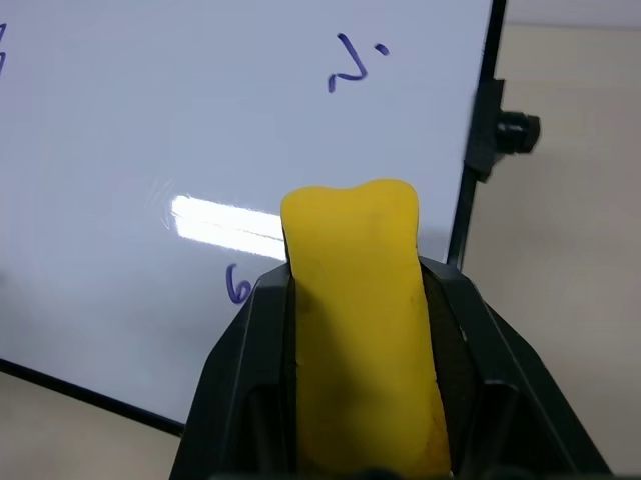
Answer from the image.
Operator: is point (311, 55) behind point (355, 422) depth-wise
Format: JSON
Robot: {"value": true}
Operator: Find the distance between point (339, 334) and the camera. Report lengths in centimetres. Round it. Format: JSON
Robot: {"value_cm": 9}
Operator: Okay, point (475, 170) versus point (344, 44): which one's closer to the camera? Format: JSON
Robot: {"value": "point (475, 170)"}
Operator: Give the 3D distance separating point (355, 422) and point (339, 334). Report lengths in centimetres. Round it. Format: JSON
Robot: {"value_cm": 2}
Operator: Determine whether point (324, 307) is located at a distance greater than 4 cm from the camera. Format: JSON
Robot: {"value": true}
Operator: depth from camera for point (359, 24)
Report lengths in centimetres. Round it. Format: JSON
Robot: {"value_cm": 16}
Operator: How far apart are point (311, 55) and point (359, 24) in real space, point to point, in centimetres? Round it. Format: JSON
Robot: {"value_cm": 2}
